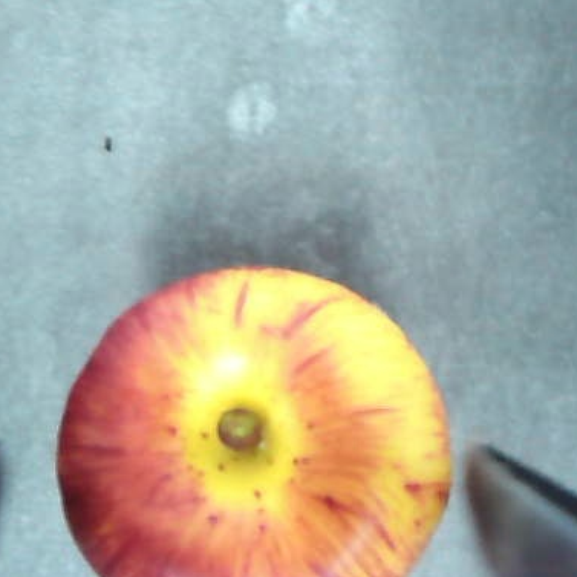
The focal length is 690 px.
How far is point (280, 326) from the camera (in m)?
0.11
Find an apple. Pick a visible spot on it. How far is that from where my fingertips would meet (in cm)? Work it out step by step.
Where the fingertips would meet: at (241, 458), depth: about 13.4 cm
Apple: at (254, 453), depth: about 11.0 cm
Forward = object depth - fingertip depth = 11.0 - 13.4 = -2.4 cm
Right of the fingertips: about 0.2 cm
Down from the fingertips: about -0.5 cm
Distance = sqrt(forward^2 + right^2 + down^2) = sqrt((-2.4)^2 + 0.2^2 + (-0.5)^2) = 2.5 cm
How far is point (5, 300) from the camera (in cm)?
19.3
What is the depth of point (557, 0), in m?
0.18
